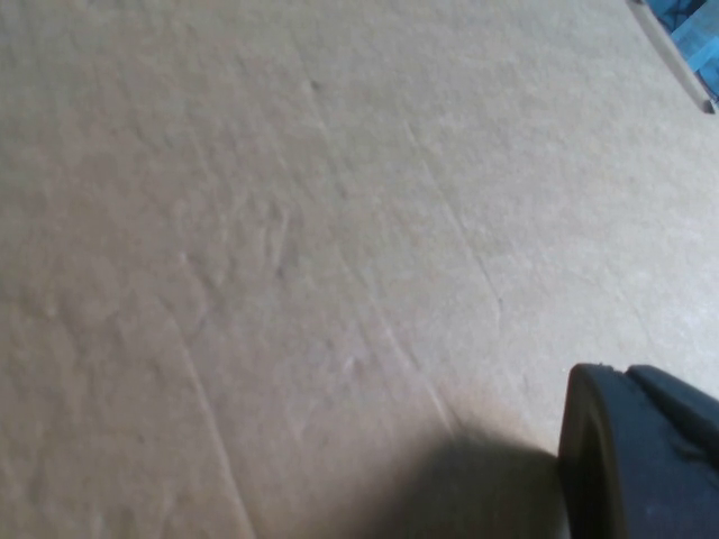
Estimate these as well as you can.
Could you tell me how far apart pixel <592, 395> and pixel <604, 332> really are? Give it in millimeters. 116 mm.
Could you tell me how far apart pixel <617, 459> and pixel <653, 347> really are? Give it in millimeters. 153 mm.
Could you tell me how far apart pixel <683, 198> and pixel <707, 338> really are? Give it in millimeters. 65 mm.
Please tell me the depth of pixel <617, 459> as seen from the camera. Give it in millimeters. 86 mm.
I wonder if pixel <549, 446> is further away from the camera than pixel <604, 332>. No.
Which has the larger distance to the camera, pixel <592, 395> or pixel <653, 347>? Pixel <653, 347>.
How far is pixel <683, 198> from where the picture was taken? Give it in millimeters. 277 mm.
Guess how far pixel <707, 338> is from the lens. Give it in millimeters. 240 mm.
